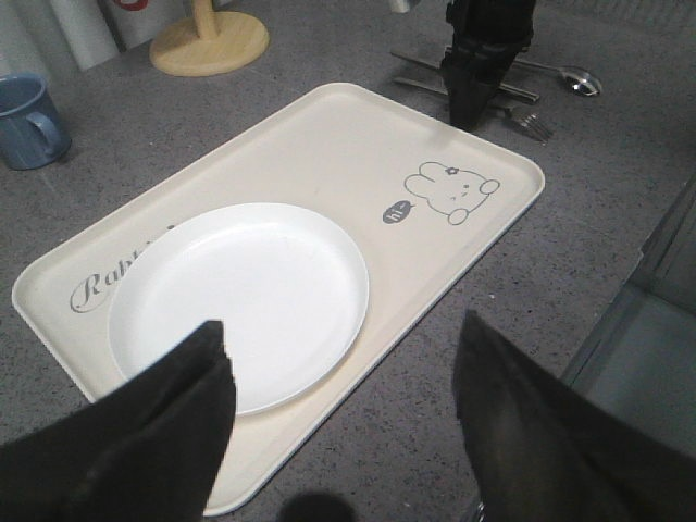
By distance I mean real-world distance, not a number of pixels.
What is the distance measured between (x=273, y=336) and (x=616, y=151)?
33.8 cm

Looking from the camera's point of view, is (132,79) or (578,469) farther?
(132,79)

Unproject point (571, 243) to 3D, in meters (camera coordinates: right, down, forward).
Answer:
(0.169, 0.005, 0.408)

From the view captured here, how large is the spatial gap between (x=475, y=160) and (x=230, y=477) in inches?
12.93

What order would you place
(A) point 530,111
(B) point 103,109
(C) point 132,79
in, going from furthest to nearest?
(C) point 132,79 → (B) point 103,109 → (A) point 530,111

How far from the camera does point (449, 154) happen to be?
1.622 feet

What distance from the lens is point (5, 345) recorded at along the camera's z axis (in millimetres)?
395

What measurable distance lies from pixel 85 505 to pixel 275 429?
282 millimetres

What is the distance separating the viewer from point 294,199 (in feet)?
1.559

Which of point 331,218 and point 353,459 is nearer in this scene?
point 353,459

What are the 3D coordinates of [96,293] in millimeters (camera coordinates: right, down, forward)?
(-197, 44, 418)

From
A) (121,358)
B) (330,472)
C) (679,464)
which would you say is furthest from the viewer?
(121,358)

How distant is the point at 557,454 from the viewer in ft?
0.248

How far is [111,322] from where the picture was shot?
1.227ft

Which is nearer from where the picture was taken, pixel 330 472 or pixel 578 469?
pixel 578 469

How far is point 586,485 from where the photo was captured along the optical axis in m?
0.069

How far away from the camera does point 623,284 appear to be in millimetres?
379

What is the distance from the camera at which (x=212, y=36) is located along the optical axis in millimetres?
700

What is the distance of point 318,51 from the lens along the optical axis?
66.6 centimetres

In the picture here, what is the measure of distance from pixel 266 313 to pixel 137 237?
150 millimetres

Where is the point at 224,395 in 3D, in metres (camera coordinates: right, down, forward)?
(-0.024, 0.031, 0.104)

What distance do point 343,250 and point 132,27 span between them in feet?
1.689

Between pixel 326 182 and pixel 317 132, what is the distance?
3.23 inches
